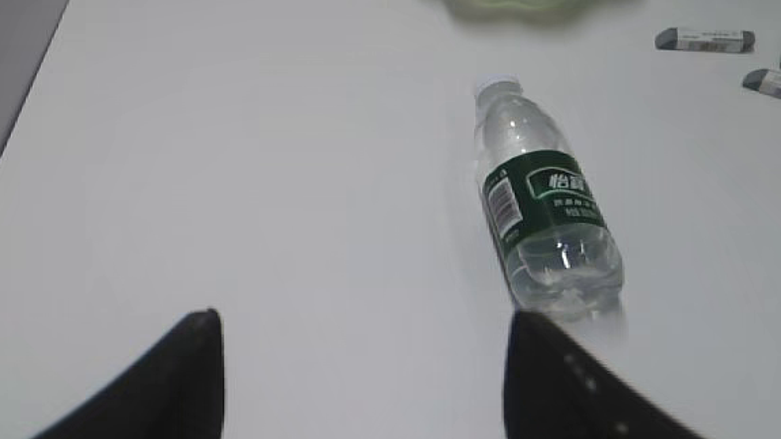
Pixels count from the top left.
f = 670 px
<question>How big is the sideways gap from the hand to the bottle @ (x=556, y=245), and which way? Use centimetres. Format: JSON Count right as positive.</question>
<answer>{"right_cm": 10.6}</answer>
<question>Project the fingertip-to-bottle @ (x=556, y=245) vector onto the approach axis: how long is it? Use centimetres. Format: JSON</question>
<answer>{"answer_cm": 21.8}</answer>
